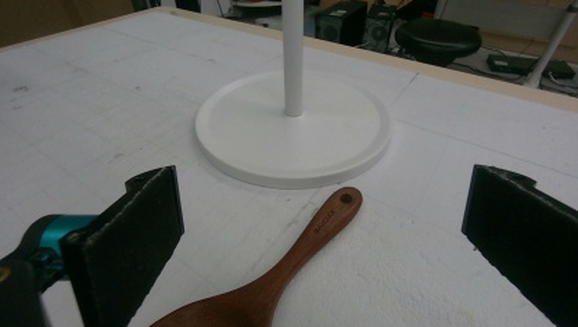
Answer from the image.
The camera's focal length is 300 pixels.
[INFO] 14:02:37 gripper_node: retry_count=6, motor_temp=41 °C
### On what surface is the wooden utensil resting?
On the white tabletop.

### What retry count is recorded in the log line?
The recorded retry count is 6.

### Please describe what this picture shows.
The picture shows a wooden utensil lying on a white tabletop in front of a round white base with an upright pole, with two dark gripper jaws at the sides and a room containing a dark stool in the background.

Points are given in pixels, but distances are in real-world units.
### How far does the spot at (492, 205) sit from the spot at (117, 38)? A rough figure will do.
I'd say 63 centimetres.

